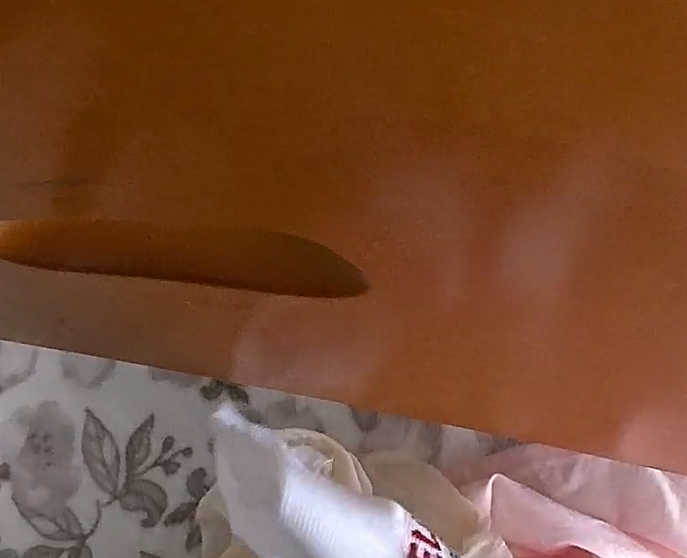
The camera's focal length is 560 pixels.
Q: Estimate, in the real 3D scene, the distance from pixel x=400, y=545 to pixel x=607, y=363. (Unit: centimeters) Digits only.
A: 5.7
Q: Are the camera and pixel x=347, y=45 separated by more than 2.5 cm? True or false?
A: True
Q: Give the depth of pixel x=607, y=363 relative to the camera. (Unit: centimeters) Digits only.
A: 10.2
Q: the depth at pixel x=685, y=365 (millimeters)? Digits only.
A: 93
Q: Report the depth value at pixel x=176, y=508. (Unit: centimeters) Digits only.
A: 27.1
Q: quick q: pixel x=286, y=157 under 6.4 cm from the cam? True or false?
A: False
